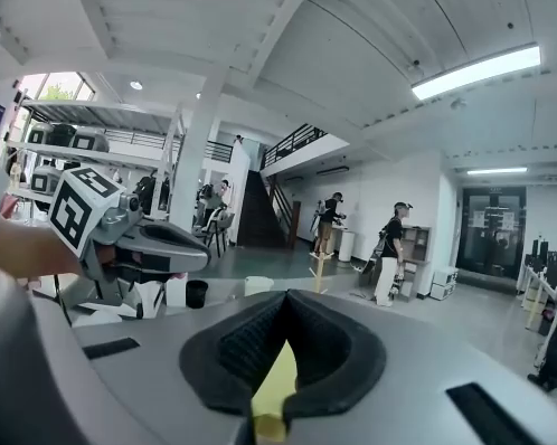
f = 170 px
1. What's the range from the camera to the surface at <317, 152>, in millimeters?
3649
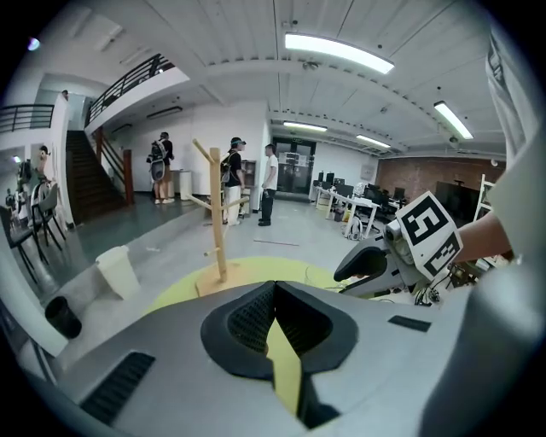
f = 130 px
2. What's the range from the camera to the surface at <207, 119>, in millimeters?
2583
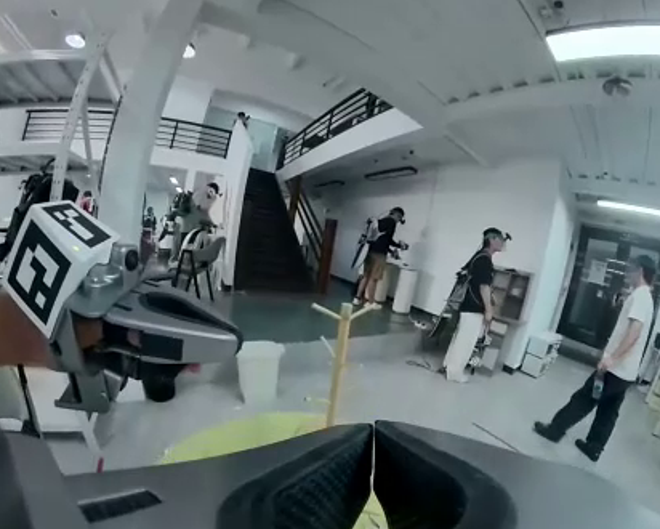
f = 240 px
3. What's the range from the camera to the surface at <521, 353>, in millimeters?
2324
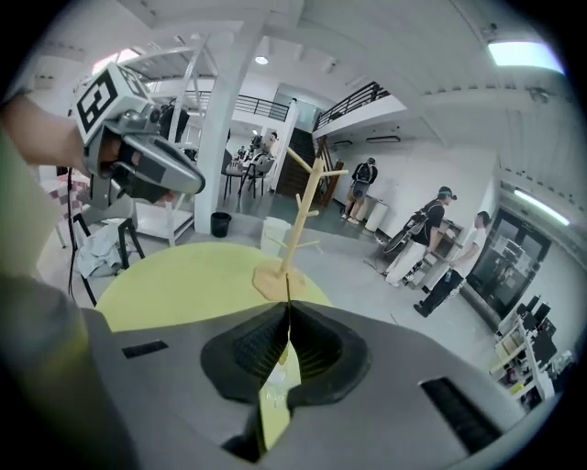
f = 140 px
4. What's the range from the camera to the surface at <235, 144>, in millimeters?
6082
